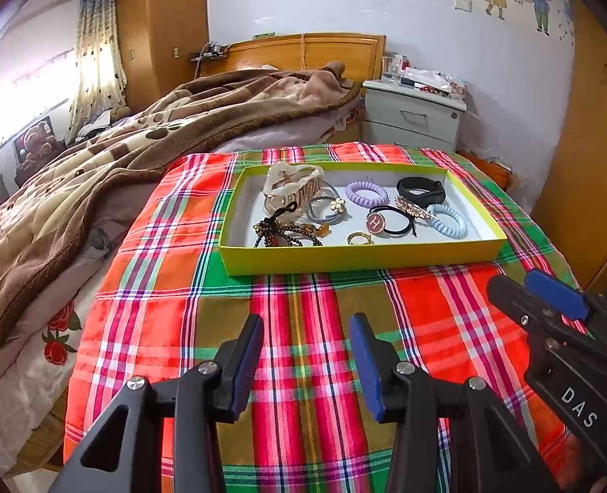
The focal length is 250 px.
<question>Of the surface at 152,133 and the surface at 160,378, which has the smaller depth?</question>
<answer>The surface at 160,378</answer>
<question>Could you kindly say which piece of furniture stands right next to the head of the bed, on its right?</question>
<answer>A pale cabinet with drawers</answer>
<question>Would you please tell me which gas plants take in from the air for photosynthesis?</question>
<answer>Carbon dioxide</answer>
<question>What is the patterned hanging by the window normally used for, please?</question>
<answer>Covering the window and blocking light</answer>
<question>Estimate the distance that separates the plaid cloth located at 309,362 and the spot located at 375,223.</question>
<answer>About 14.7 cm</answer>
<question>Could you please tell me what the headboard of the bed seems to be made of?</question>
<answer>Wood</answer>
